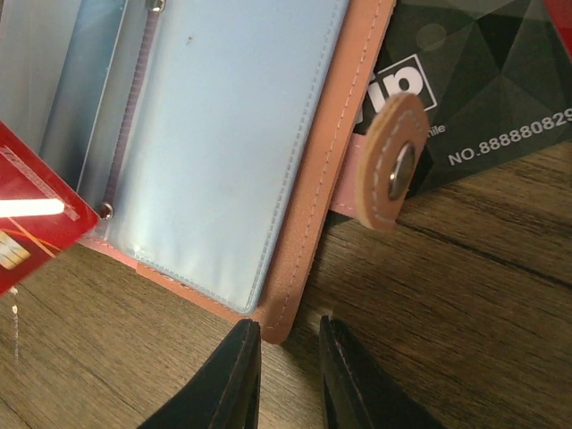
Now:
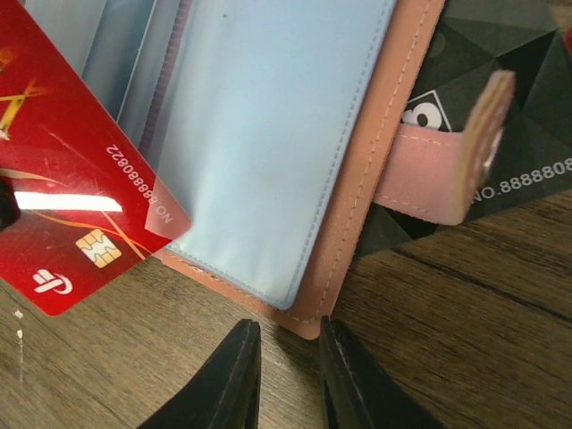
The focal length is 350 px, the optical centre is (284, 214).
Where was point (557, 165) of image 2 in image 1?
[534, 125]
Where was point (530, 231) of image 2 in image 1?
[508, 190]
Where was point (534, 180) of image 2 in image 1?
[512, 140]
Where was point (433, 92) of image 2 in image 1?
[414, 56]
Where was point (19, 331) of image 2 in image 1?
[14, 306]
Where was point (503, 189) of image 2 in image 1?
[482, 150]
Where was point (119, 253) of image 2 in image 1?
moved
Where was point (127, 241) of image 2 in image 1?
moved
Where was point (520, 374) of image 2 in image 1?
[498, 331]
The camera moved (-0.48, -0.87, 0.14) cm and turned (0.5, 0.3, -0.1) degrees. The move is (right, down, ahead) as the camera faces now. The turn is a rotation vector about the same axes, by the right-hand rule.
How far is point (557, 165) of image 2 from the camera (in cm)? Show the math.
In image 1: (534, 125)
Lens distortion: small
Corrected for the turn = (534, 125) rotated by (-0.5, -0.3, 0.1) degrees = (531, 129)
Shift in y = 129 - 165 = -36 px
Pixels from centre = 129 - 214 = -85 px
Depth = (focal length * move down - pixels from centre * move ahead) / shift = (350 * (-0.87) - (-85) * 0.14) / (-36) = (-304.5 - (-11.9)) / (-36) = -292.6 / (-36) = 8.1 cm
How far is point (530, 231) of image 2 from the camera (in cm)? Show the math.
In image 1: (508, 190)
Lens distortion: small
Corrected for the turn = (508, 190) rotated by (-0.5, -0.3, 0.1) degrees = (505, 194)
Shift in y = 194 - 231 = -37 px
Pixels from centre = 194 - 214 = -20 px
Depth = (focal length * move down - pixels from centre * move ahead) / shift = (350 * (-0.87) - (-20) * 0.14) / (-37) = (-304.5 - (-2.8)) / (-37) = -301.7 / (-37) = 8.2 cm
